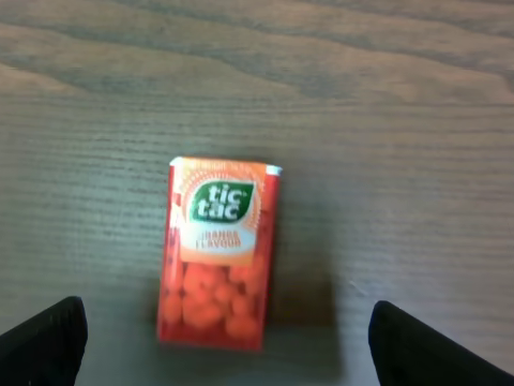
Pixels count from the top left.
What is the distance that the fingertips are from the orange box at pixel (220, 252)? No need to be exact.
~2 cm
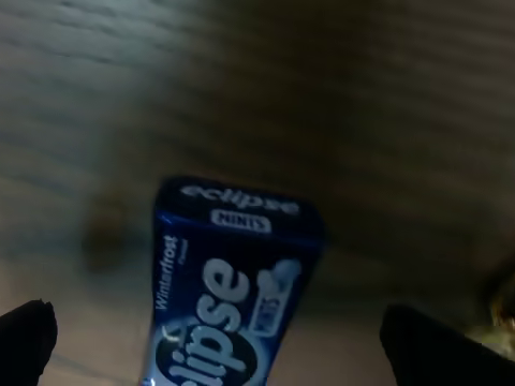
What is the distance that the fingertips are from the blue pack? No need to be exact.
~2 cm
